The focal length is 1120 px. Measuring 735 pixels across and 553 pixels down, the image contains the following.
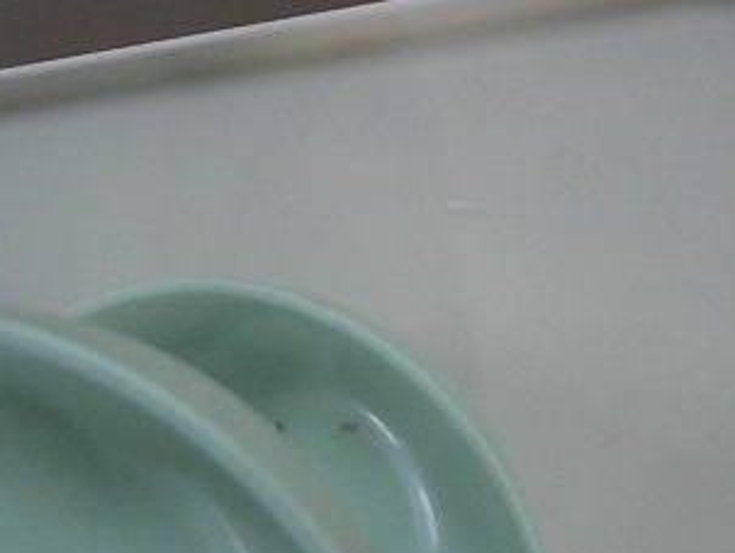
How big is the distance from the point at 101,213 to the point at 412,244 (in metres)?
0.082

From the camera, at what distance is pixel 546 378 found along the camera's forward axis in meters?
0.259

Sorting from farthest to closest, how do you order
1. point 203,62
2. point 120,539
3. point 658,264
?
point 203,62 → point 658,264 → point 120,539

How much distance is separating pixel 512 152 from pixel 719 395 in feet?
0.226

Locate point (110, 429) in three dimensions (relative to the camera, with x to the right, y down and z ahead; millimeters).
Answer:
(-42, 25, 186)

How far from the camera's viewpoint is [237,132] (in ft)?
0.891

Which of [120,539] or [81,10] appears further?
[81,10]

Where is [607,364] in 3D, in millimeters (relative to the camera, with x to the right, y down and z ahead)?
(53, 19, 254)

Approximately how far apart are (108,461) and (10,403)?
0.019 meters

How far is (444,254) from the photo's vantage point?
0.857 ft

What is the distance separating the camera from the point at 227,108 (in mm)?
271

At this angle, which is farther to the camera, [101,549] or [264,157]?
[264,157]

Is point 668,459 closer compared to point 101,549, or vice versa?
point 101,549

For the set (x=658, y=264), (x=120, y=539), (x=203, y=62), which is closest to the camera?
(x=120, y=539)

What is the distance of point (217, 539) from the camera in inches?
7.47

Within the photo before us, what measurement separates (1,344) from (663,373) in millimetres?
142

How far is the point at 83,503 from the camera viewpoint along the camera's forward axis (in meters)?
0.190

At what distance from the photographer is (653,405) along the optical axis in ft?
0.828

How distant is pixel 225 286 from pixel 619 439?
0.098 meters

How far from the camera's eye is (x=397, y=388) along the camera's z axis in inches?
10.28

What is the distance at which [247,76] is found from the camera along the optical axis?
0.269 m

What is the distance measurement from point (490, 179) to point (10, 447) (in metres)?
0.121

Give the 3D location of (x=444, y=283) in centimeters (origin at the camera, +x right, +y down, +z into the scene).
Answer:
(1.8, 0.2, 26.2)
